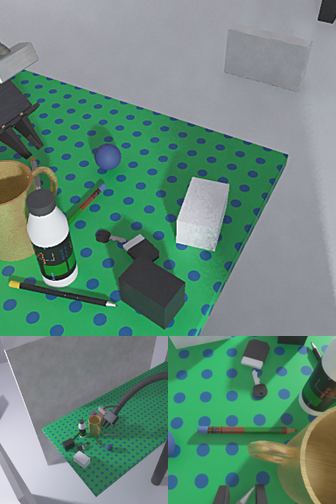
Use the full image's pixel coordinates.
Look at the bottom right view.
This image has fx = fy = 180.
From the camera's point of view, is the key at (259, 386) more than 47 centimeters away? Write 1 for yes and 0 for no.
0

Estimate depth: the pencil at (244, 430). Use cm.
21.7

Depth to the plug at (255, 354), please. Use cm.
25.2

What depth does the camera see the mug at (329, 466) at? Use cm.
20.9

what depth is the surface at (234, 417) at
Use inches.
9.1

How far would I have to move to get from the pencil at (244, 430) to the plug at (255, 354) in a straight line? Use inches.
4.5

